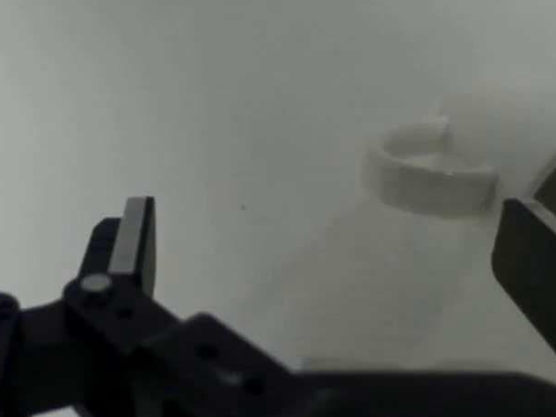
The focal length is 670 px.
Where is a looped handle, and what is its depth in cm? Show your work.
Position in the image: (433, 193)
Edge pixels: (424, 215), (440, 117)
Size in the image = sqrt((440 - 424)**2 + (215 - 117)**2) = 99 px
Actual size ~ 4.4 cm
Depth = focal length * actual size / size in the image = 670 * 4.4 / 99 = 29.8 cm
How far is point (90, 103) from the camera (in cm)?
29.0
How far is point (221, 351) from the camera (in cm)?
9.3
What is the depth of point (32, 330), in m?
0.114
